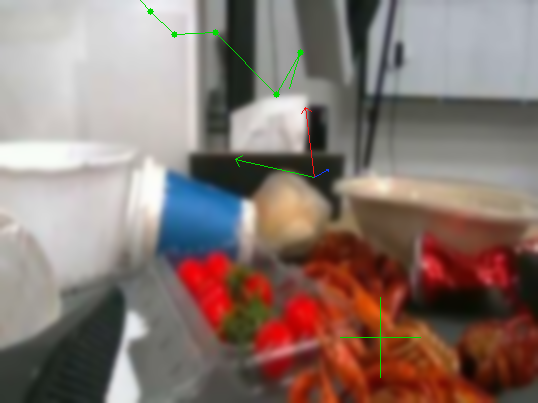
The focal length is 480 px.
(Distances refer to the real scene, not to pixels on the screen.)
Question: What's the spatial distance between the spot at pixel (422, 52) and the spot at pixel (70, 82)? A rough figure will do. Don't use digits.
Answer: two thousand two hundred twenty-five millimetres

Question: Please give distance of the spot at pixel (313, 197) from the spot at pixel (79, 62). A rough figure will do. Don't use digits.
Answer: four hundred forty-four millimetres

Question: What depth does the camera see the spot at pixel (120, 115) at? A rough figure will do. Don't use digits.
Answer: seven hundred thirty-one millimetres

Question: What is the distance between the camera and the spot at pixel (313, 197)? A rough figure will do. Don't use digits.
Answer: five hundred four millimetres

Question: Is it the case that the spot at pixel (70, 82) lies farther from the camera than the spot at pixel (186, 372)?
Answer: yep

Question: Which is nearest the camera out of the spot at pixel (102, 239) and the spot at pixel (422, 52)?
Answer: the spot at pixel (102, 239)

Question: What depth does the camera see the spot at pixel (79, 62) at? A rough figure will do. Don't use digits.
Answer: seven hundred forty-seven millimetres

